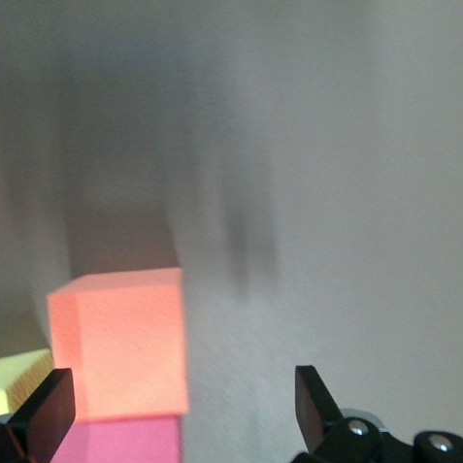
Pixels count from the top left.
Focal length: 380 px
How far away does the orange block seen at (125,340) sit from the point where this was shot (cm)?
=> 16.5 centimeters.
what's the side-to-side gap from the fingers to the orange block seen at (125,340)
Give it in cm.
=> 2.6 centimeters left.
Vertical offset of the orange block seen at (125,340) w.r.t. gripper axis, tool frame. Give it in cm.
=> 1.3 centimeters up.
